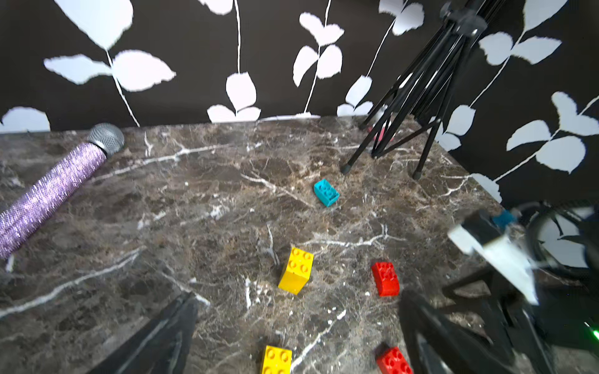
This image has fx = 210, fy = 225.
Give the along-axis distance from the fingertip plane to the glittery purple microphone located at (71, 178). [cm]
23.8 cm
Fingertips to the tall yellow lego brick located at (296, 275), what's the distance, in cm?
18.8 cm
what's the forward distance to the blue brick located at (327, 194) from the fingertips along the gripper's pointing direction
[cm]
31.6 cm
Q: lateral offset of the glittery purple microphone located at (71, 178) from the end effector's fingertips. [cm]
35.4 cm left
From the wrist camera, does the blue brick located at (327, 194) show up left or right of the gripper?
right
